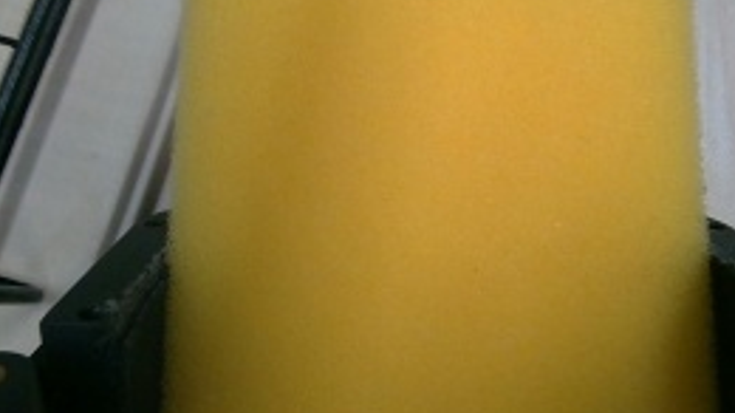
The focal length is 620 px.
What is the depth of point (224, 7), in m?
0.077
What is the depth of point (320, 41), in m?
0.076
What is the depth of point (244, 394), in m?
0.074
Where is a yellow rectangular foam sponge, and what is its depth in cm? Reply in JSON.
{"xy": [439, 383], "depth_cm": 7.3}
